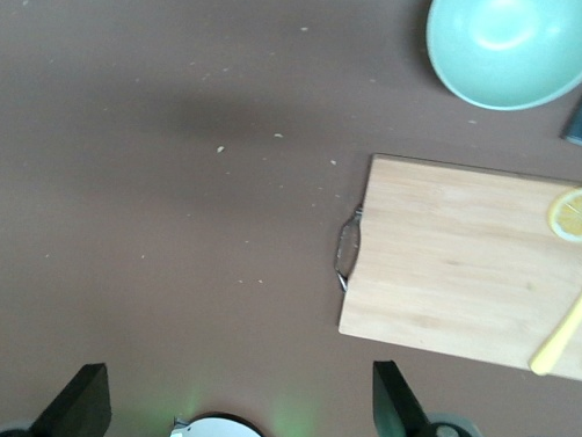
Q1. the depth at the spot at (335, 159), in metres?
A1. Roughly 0.471 metres.

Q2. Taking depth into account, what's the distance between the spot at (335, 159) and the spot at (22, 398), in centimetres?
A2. Roughly 71.2 centimetres.

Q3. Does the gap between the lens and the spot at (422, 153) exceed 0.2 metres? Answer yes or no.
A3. Yes.

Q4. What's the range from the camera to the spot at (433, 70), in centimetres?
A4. Roughly 41.7 centimetres.

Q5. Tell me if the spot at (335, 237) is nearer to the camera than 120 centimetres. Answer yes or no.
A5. Yes.

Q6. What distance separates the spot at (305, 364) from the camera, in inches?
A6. Roughly 24.4 inches.

